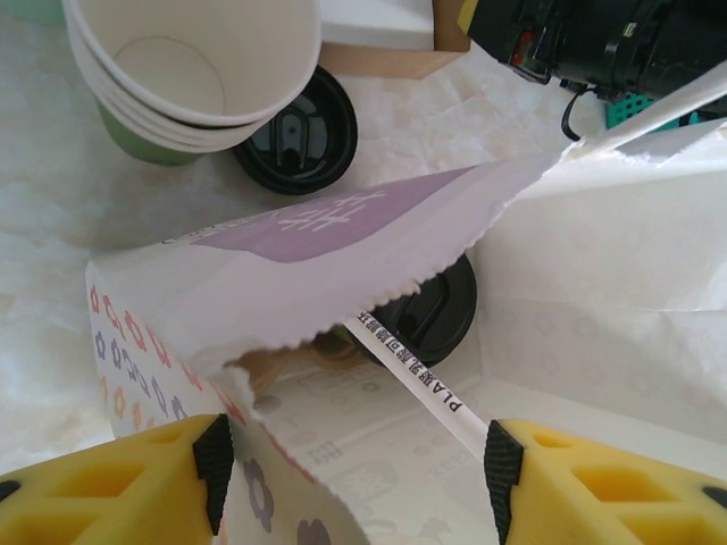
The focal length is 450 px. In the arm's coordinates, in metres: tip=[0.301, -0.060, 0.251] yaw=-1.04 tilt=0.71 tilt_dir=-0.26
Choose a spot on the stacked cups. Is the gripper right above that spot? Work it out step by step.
Stacked cups: pixel (192, 58)
Going straight down, the gripper lands at: (171, 332)
Offset right in the image ≈ -0.001 m
Offset up in the image ≈ 0.161 m
Image right, in the arm's axes = (cos(yaw), sin(yaw)) = (cos(-1.04), sin(-1.04)) = (0.506, -0.862)
Image up, in the arm's axes = (-sin(yaw), cos(yaw)) = (0.862, 0.506)
Move = offset right × image right + offset up × image up = -0.001 × (0.506, -0.862) + 0.161 × (0.862, 0.506) = (0.138, 0.082) m
Goal = tip + move = (0.301, -0.060) + (0.138, 0.082) = (0.439, 0.022) m
Distance to move = √(0.138² + 0.082²) = 0.161 m
Lined up (within 0.02 m)? 0.161 ≥ 0.02, so no
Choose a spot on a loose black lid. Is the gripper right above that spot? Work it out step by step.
Loose black lid: pixel (301, 136)
Going straight down, the gripper lands at: (171, 332)
Offset right in the image ≈ 0.082 m
Offset up in the image ≈ 0.140 m
Image right, in the arm's axes = (cos(yaw), sin(yaw)) = (cos(-1.04), sin(-1.04)) = (0.506, -0.862)
Image up, in the arm's axes = (-sin(yaw), cos(yaw)) = (0.862, 0.506)
Move = offset right × image right + offset up × image up = 0.082 × (0.506, -0.862) + 0.140 × (0.862, 0.506) = (0.162, 0.000) m
Goal = tip + move = (0.301, -0.060) + (0.162, 0.000) = (0.463, -0.060) m
Distance to move = √(0.162² + 0.000²) = 0.162 m
Lined up (within 0.02 m)? 0.162 ≥ 0.02, so no
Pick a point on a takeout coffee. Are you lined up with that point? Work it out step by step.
Takeout coffee: pixel (436, 307)
Going straight down, the gripper lands at: (171, 332)
Offset right in the image ≈ 0.184 m
Offset up in the image ≈ 0.016 m
Image right, in the arm's axes = (cos(yaw), sin(yaw)) = (cos(-1.04), sin(-1.04)) = (0.506, -0.862)
Image up, in the arm's axes = (-sin(yaw), cos(yaw)) = (0.862, 0.506)
Move = offset right × image right + offset up × image up = 0.184 × (0.506, -0.862) + 0.016 × (0.862, 0.506) = (0.107, -0.151) m
Goal = tip + move = (0.301, -0.060) + (0.107, -0.151) = (0.408, -0.211) m
Distance to move = √(0.107² + (-0.151)²) = 0.185 m
Lined up (within 0.02 m)? 0.185 ≥ 0.02, so no
